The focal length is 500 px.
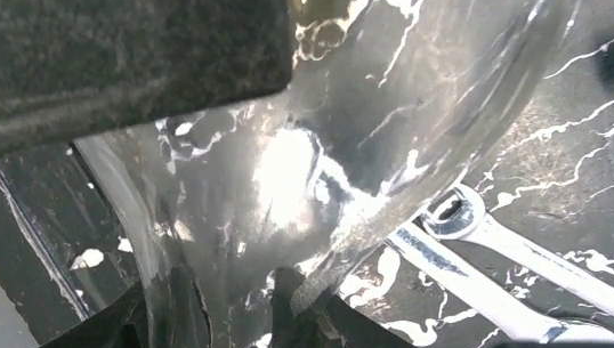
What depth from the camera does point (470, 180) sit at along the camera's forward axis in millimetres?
277

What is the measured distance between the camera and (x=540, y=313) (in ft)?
0.928

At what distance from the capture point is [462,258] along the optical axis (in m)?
0.284

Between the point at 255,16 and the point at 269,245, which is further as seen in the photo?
the point at 269,245

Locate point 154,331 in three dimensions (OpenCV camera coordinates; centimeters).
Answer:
(-3.2, 3.3, 9.8)

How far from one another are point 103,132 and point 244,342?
74 mm

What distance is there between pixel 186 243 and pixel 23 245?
0.984ft

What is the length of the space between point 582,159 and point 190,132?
0.774 feet

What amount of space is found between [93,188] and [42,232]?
0.056 meters

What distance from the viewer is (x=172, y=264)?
10.0cm

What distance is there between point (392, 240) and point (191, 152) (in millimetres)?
210

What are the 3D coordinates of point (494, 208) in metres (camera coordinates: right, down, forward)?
(0.098, 0.019, 0.278)

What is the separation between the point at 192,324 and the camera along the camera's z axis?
10.3cm

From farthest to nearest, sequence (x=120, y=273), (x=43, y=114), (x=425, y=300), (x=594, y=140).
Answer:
(x=120, y=273) > (x=425, y=300) > (x=594, y=140) > (x=43, y=114)

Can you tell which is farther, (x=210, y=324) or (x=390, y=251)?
(x=390, y=251)

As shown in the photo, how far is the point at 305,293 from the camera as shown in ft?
0.352

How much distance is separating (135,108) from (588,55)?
0.871 ft

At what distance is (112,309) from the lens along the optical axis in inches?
3.87

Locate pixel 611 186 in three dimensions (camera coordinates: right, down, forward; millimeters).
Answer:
(150, 7, 268)

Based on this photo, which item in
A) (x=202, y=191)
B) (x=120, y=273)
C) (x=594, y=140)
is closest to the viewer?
(x=202, y=191)

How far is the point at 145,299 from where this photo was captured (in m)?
0.104

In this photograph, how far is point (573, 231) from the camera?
0.274 metres

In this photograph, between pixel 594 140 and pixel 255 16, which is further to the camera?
pixel 594 140
